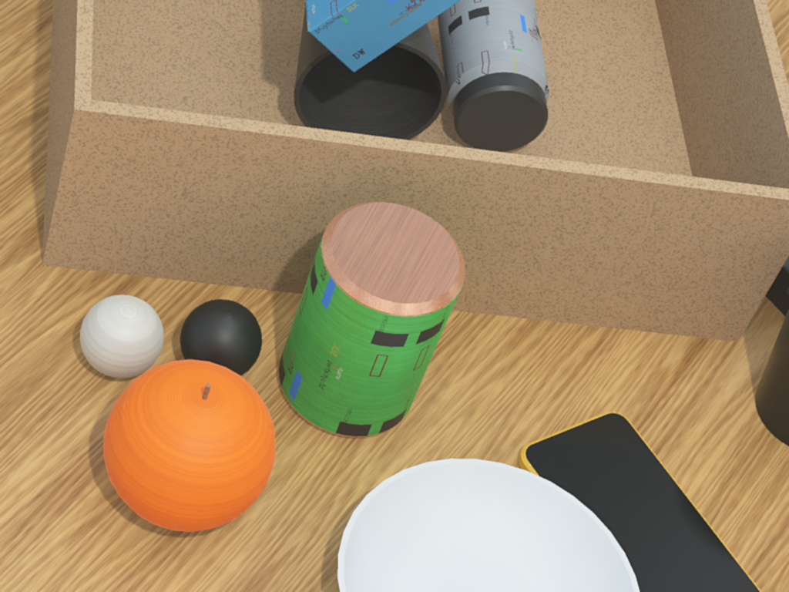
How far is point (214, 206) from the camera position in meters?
1.156

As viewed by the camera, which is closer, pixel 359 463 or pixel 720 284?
pixel 359 463

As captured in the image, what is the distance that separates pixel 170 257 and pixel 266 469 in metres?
0.166

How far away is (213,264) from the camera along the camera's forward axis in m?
1.191

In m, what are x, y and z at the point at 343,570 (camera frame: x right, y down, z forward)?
(-0.025, 0.132, 1.064)

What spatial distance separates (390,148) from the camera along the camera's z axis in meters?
1.132

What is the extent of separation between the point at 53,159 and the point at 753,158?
15.55 inches

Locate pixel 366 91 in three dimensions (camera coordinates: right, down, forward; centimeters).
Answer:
(-1.7, -12.2, 131.4)

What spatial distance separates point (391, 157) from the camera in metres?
1.137

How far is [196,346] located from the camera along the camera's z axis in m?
1.134

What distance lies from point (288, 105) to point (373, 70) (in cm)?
5.8

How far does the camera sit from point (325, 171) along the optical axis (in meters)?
1.141

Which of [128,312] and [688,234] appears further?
[688,234]

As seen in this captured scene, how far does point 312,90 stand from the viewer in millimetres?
1290

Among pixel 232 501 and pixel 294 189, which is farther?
pixel 294 189

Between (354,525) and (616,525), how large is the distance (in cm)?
15.5

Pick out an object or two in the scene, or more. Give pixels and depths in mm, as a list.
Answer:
- jar (495, 72): 1283 mm
- ball (222, 335): 1131 mm

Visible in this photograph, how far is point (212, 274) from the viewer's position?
1198 mm
